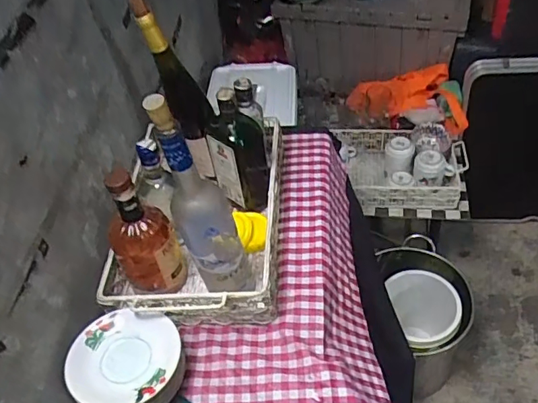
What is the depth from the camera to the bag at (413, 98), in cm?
157.0
